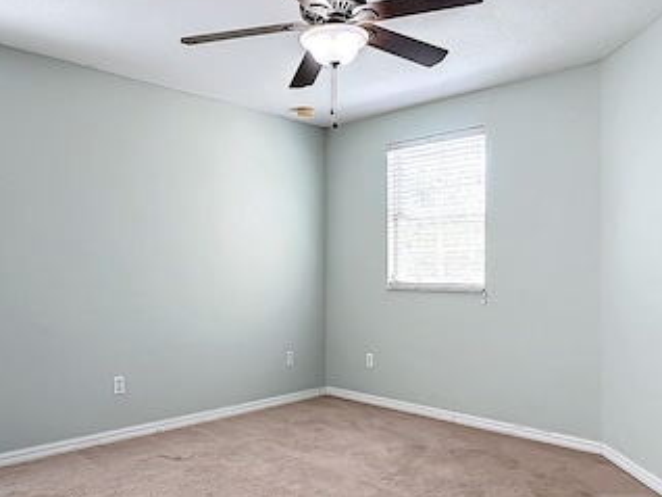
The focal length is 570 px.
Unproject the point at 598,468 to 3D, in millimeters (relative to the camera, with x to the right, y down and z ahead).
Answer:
(1618, 1343, 3387)

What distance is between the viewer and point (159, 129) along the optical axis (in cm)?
431

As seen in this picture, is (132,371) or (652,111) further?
(132,371)

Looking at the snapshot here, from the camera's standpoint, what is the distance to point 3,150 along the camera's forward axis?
3542mm

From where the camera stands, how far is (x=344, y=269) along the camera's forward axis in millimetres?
5359

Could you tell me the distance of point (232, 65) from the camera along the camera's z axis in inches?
151

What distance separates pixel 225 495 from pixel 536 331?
7.86ft

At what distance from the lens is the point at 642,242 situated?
3.29 metres

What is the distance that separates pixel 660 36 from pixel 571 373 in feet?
7.00

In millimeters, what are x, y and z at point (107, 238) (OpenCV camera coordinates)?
(-1574, -62, 4011)

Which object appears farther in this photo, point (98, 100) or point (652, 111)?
point (98, 100)

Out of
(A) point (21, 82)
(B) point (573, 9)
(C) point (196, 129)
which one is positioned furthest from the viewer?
(C) point (196, 129)

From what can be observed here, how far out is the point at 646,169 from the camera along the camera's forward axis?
10.7 ft

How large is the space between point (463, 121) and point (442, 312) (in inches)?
60.1

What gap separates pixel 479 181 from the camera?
443 centimetres

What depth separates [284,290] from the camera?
203 inches

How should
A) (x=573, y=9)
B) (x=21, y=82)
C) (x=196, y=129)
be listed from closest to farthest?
(x=573, y=9) → (x=21, y=82) → (x=196, y=129)

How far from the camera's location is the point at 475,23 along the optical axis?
10.4ft

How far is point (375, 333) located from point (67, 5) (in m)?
3.39

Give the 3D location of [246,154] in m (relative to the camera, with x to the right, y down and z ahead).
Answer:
(-0.72, -0.79, 4.90)

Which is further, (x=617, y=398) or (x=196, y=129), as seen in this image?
(x=196, y=129)

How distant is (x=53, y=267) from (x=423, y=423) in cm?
293

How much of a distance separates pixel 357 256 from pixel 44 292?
103 inches
